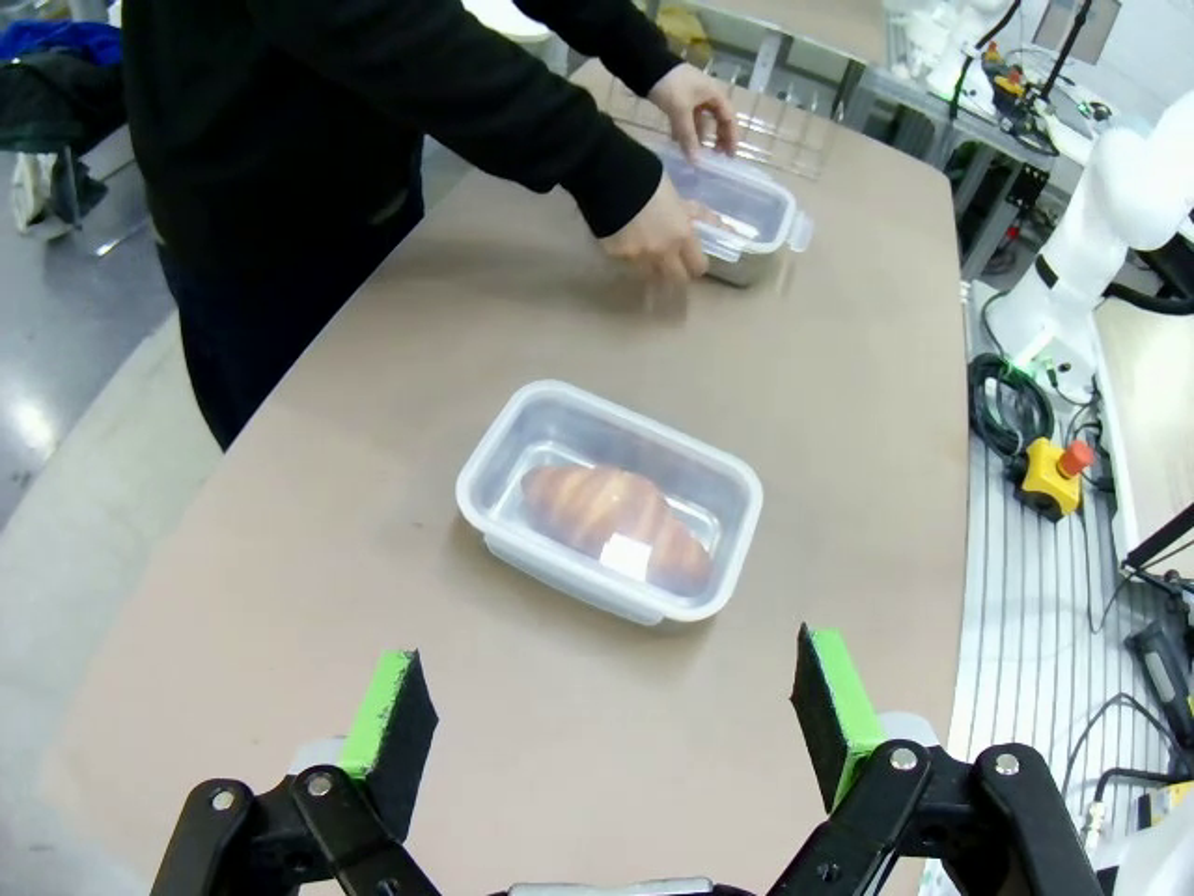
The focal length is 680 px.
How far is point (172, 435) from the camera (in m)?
1.473
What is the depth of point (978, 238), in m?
1.880
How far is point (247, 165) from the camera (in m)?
0.477
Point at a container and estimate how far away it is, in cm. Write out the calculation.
Location: (653, 480)
Edges: (477, 448), (741, 565)
Apparent size = sqrt((741 - 477)^2 + (565 - 448)^2) = 289 px
Physical size ≈ 19.7 cm
Depth = focal length * physical size / apparent size = 680 * 19.7 / 289 = 46.4 cm
